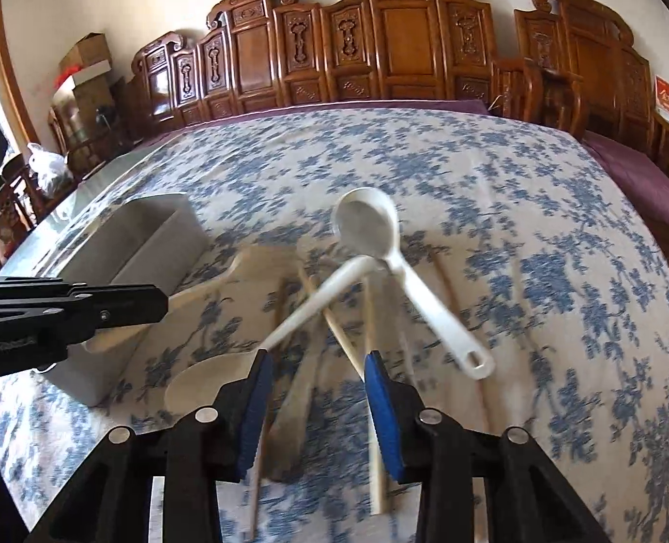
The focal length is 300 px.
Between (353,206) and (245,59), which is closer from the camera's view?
(353,206)

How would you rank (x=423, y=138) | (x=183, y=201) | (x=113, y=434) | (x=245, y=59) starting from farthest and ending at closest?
1. (x=245, y=59)
2. (x=423, y=138)
3. (x=183, y=201)
4. (x=113, y=434)

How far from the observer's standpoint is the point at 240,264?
237 millimetres

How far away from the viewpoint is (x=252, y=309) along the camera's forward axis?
210 millimetres

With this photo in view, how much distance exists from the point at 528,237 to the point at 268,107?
4.425 ft

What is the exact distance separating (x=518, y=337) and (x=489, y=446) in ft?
0.407

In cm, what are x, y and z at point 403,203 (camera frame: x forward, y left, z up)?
(27.9, -6.7, 6.6)

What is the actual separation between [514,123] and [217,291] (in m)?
0.591

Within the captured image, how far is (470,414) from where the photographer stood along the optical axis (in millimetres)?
134

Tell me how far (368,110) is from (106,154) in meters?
1.767

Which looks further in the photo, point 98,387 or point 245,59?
point 245,59

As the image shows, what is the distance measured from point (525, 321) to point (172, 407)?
23.9 centimetres

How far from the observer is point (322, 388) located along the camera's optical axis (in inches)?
6.27

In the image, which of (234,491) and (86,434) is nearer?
(234,491)

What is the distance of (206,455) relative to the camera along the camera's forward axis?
6.1 cm

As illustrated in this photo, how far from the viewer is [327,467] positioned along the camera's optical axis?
126mm

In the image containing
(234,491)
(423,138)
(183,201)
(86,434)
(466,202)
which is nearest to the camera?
(234,491)

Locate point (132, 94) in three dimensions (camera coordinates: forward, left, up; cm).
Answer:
(140.6, 133.6, 123.2)

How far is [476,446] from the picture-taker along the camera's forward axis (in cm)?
6.3

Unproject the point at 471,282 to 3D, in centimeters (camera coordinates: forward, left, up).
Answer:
(19.9, -9.9, -0.7)

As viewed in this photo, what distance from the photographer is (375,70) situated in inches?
39.78

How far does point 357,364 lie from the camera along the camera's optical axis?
0.544ft

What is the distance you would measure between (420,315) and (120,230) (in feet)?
1.064
